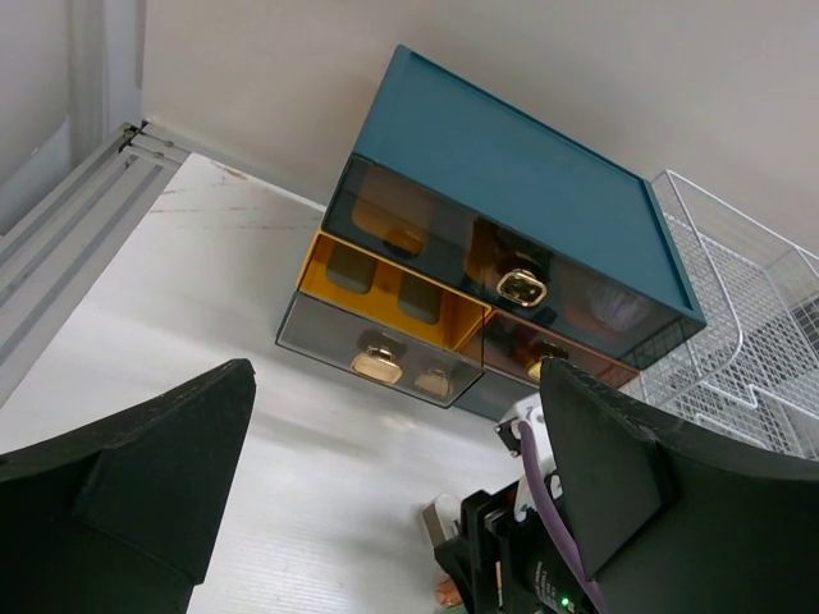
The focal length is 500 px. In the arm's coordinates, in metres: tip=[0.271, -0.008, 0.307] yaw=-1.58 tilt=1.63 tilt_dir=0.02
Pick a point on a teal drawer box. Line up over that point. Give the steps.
Teal drawer box: at (513, 219)
Spot straight below the gripper: (224, 603)
Error right in the picture ≈ 0.125 m
Error up in the picture ≈ 0.228 m
Picture right, in the arm's axes = (cos(yaw), sin(yaw)) = (cos(-1.58), sin(-1.58)) = (-0.009, -1.000)
Picture up, in the arm's axes = (-sin(yaw), cos(yaw)) = (1.000, -0.009)
Move = error right * picture right + error up * picture up = 0.125 * (-0.009, -1.000) + 0.228 * (1.000, -0.009) = (0.227, -0.127) m
New position = tip + move = (0.271, -0.008) + (0.227, -0.127) = (0.498, -0.135) m
Distance to move = sqrt(0.227^2 + (-0.127)^2) = 0.260 m
Already lined up (within 0.02 m)? 0.260 >= 0.02, so no
